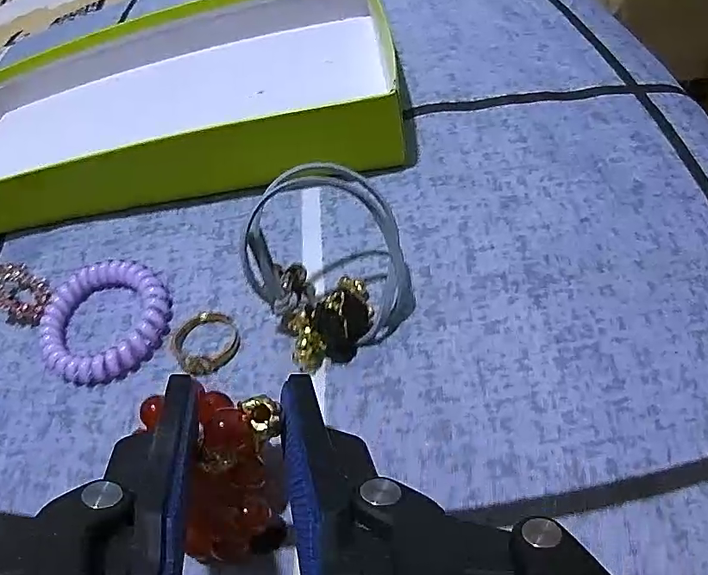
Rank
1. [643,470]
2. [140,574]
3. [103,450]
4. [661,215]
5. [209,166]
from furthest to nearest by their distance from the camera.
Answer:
1. [209,166]
2. [661,215]
3. [103,450]
4. [643,470]
5. [140,574]

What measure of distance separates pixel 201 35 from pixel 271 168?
157mm

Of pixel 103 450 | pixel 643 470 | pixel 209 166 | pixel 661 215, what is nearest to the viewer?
pixel 643 470

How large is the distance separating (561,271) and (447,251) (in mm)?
39

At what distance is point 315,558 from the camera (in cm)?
6.7

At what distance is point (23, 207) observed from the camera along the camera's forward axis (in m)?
0.204

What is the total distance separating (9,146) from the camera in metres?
0.275

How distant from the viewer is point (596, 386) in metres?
0.136

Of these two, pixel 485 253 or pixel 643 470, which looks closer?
pixel 643 470

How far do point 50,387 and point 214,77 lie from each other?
192 millimetres

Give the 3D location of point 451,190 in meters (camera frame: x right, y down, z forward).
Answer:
(0.036, -0.035, 0.190)

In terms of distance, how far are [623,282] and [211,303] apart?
0.137 meters

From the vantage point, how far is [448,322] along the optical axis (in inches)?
6.17

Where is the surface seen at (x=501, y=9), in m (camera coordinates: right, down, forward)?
(0.094, -0.156, 0.271)

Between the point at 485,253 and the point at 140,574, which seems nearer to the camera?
the point at 140,574

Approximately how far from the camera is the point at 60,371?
159mm

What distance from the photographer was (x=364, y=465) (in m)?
0.088

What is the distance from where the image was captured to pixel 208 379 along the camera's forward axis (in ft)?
0.512

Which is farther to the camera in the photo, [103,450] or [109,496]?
[103,450]

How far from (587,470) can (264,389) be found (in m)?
0.094

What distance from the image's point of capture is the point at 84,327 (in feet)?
0.580

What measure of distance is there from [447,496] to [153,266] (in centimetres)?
13.2

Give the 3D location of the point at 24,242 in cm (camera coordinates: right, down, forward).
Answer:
(-15.1, -2.0, 21.1)
